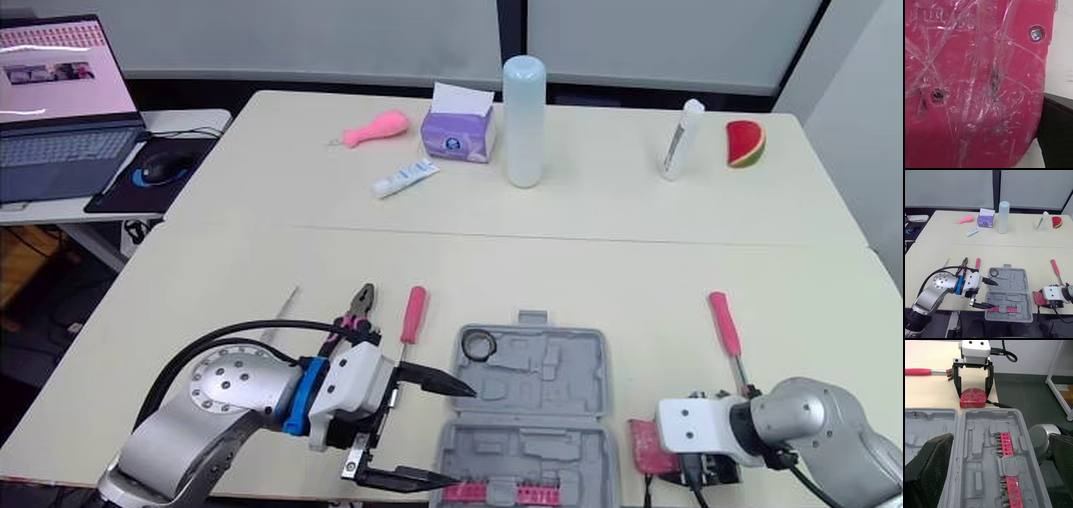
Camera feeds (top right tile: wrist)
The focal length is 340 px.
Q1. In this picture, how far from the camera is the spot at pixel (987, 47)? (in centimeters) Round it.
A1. 9

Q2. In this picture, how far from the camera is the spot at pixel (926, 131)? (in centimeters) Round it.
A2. 9

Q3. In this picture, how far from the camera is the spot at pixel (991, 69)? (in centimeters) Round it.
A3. 9

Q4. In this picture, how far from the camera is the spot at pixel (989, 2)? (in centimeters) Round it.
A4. 9

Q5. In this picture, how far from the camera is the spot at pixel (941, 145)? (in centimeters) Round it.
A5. 9

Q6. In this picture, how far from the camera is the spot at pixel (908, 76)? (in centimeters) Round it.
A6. 8

